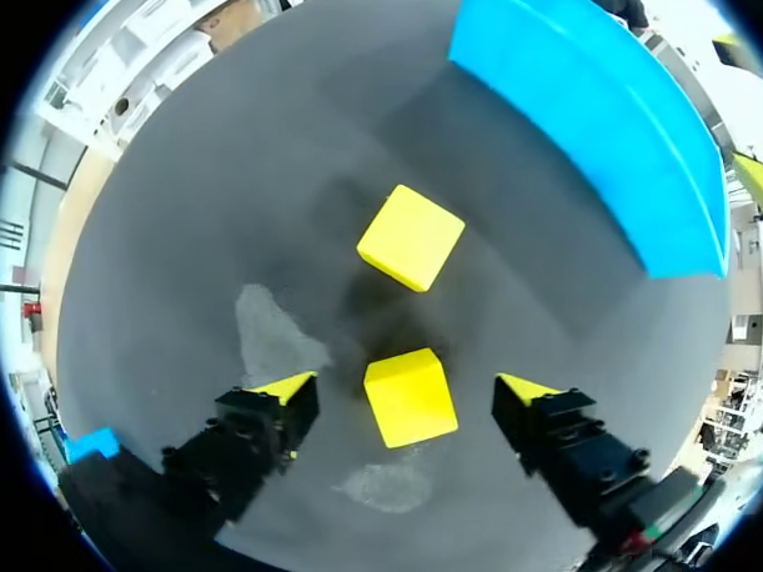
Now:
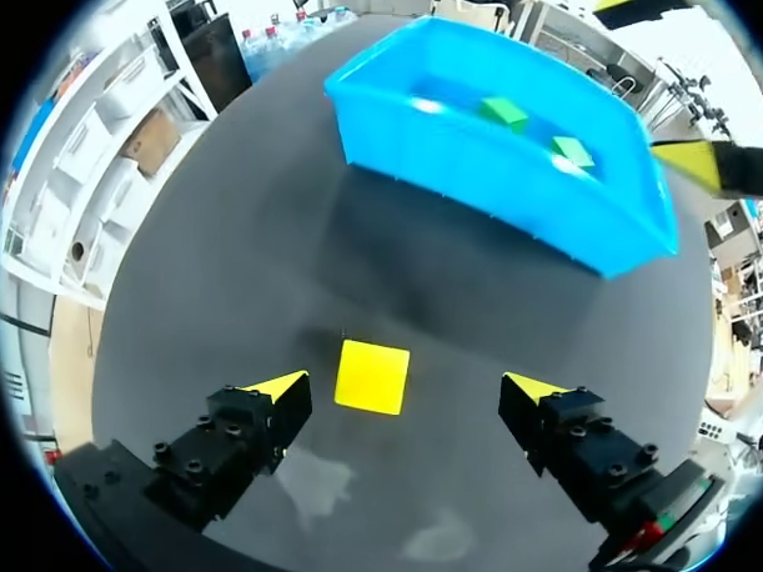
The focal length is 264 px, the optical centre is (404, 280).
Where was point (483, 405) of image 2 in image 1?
[504, 338]
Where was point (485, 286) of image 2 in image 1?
[545, 217]
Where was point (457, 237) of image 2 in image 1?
[533, 162]
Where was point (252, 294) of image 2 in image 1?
[303, 132]
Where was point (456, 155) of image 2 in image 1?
[562, 84]
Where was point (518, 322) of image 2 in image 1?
[565, 269]
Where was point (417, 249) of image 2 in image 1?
[492, 152]
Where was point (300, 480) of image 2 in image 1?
[264, 352]
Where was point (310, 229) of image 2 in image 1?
[390, 95]
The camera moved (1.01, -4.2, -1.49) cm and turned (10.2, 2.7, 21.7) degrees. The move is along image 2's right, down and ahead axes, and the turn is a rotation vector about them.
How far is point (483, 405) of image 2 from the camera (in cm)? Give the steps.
Match in image 1: (504, 338)
Lens distortion: too large to triangulate
Depth ~ 13.7 cm
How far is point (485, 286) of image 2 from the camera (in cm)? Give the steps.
Match in image 1: (545, 217)
Lens distortion: too large to triangulate
Depth ~ 15.7 cm
